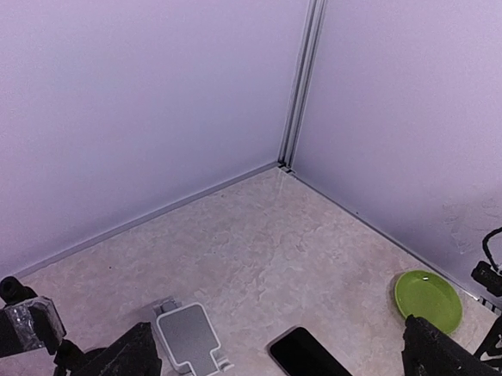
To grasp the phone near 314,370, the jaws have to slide right.
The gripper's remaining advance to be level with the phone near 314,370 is 165 millimetres.
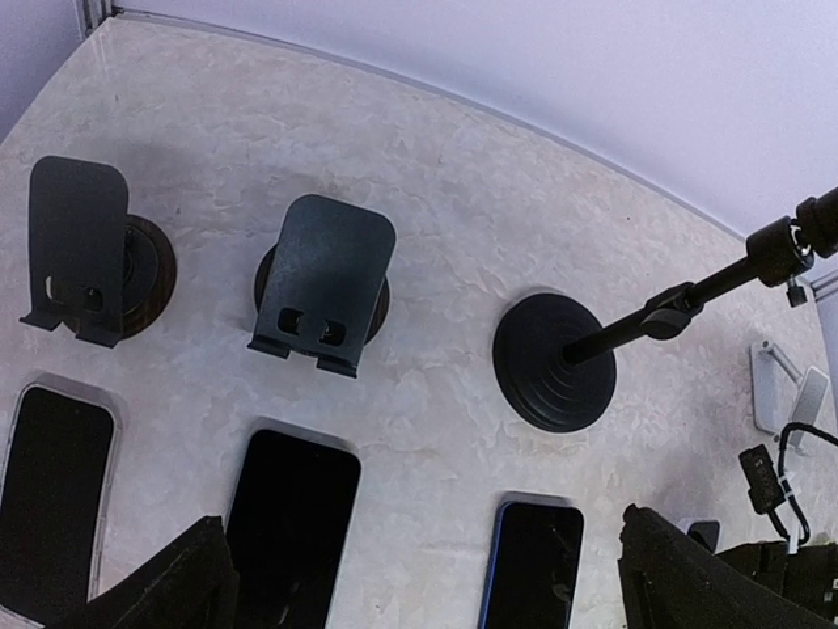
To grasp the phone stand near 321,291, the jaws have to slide left.
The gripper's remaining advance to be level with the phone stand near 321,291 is 191 millimetres.
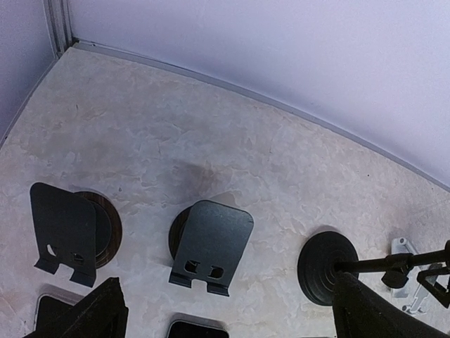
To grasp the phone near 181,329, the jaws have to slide left.
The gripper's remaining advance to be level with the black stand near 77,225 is 83 millimetres.
